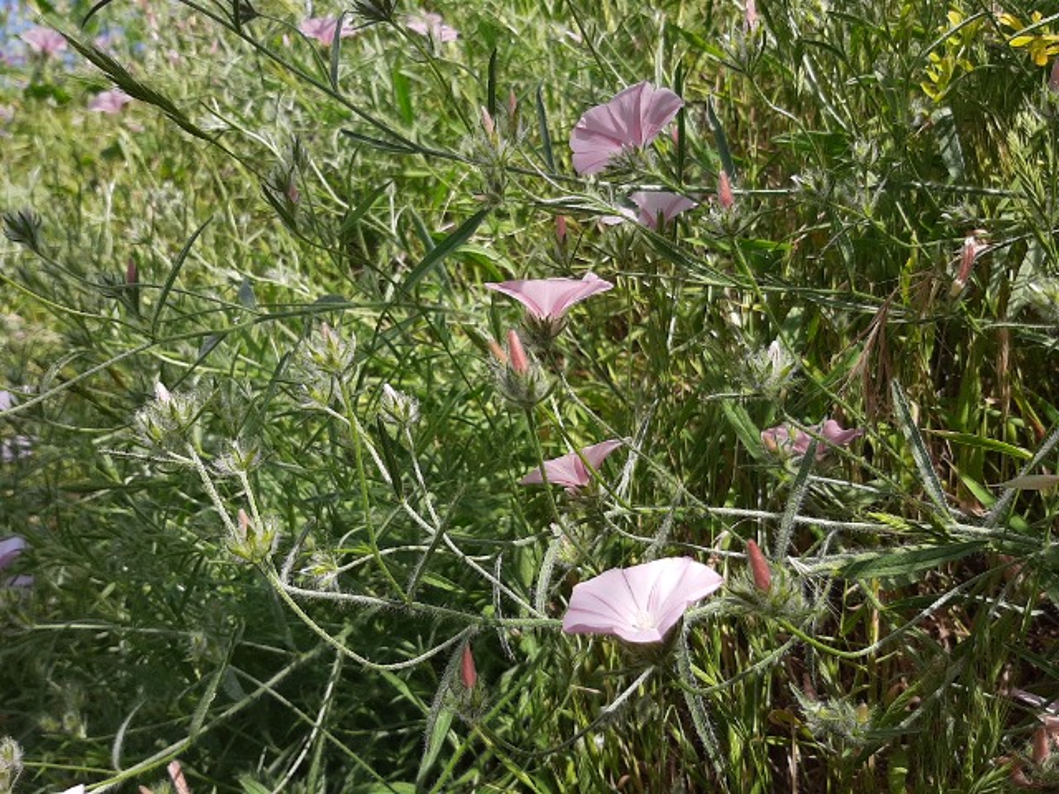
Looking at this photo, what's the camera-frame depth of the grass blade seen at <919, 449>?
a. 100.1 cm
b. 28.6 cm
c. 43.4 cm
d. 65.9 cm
c
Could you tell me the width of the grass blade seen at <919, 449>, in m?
0.003 m
